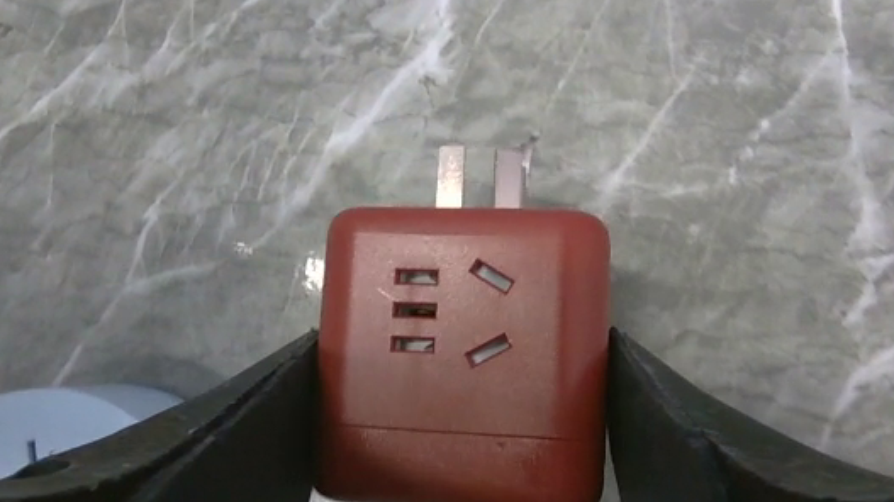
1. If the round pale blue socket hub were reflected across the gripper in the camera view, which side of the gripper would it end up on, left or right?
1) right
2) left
1
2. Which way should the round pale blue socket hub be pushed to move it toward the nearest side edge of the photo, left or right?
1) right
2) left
2
